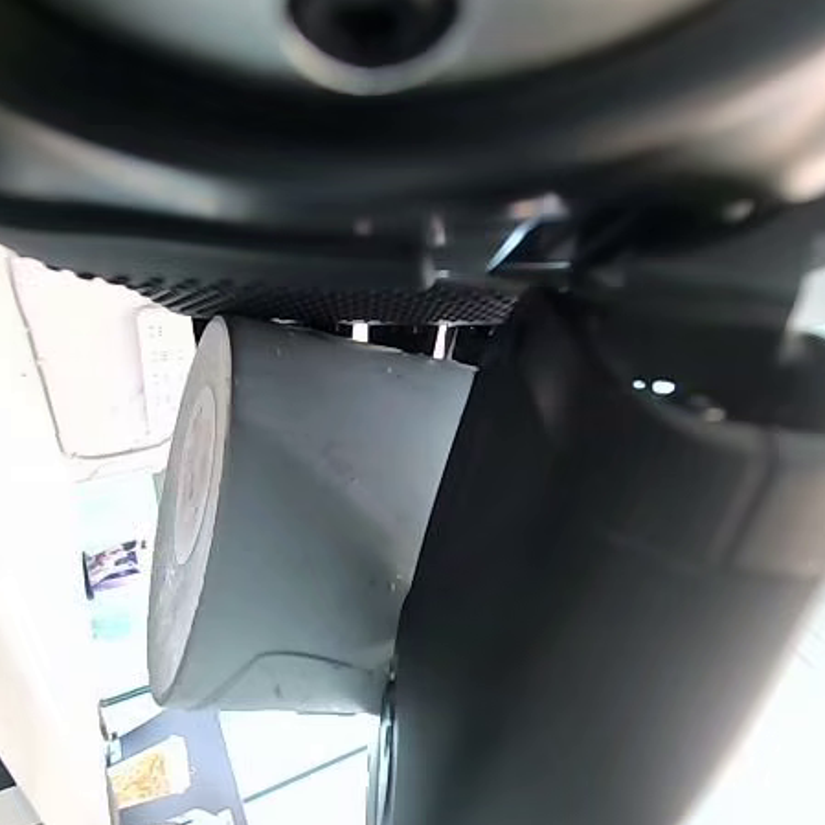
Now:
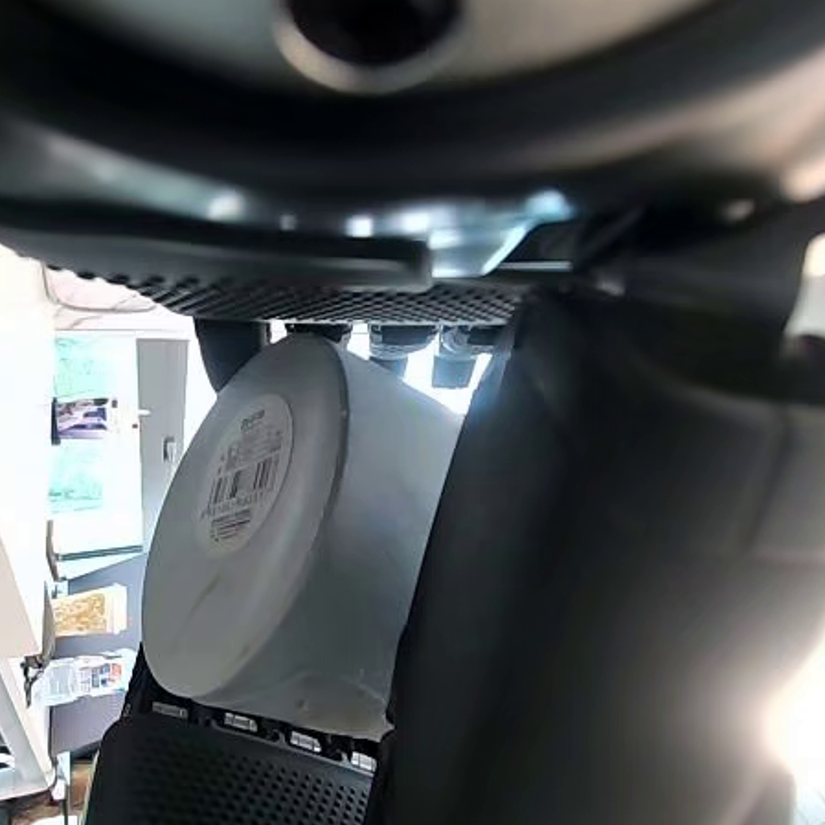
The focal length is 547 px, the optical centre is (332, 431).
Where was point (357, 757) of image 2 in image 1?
out of view
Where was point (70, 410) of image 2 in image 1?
[101, 561]
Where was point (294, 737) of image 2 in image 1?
out of view
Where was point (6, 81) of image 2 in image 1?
on the gripper
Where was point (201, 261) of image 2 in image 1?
on the gripper
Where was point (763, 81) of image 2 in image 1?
on the gripper
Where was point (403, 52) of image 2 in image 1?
on the gripper
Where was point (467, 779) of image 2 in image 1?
on the gripper
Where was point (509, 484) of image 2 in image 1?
on the gripper
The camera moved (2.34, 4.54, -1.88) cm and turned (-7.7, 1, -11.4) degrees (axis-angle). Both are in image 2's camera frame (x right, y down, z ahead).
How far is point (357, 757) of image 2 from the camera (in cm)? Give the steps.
Same point in image 1: out of view, so can't triangulate
Depth ≈ 14.7 cm
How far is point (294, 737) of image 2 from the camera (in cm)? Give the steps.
Same point in image 1: out of view, so can't triangulate
Depth ≈ 14.1 cm
